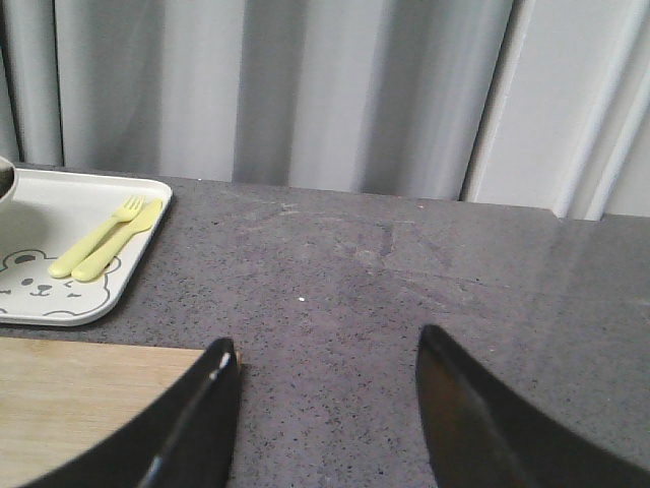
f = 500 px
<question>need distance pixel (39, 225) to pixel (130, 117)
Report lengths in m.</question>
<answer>Roughly 0.211 metres.</answer>
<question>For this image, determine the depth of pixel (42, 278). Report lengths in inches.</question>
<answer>Roughly 17.8 inches.</answer>
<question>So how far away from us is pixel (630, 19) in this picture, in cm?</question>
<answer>Roughly 57.7 centimetres.</answer>
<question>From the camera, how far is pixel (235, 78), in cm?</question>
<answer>Roughly 63.2 centimetres.</answer>
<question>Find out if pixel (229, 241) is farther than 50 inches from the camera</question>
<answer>No.</answer>
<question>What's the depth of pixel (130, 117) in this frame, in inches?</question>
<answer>Roughly 26.6 inches.</answer>
